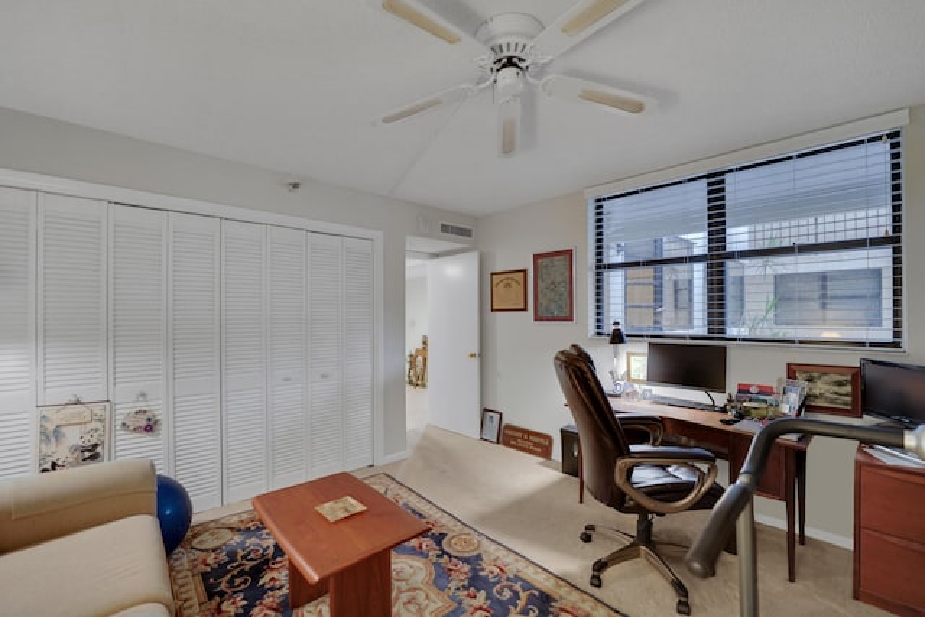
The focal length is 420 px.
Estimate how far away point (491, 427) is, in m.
4.367
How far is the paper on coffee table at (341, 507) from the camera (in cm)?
194.1
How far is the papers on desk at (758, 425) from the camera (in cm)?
235.0
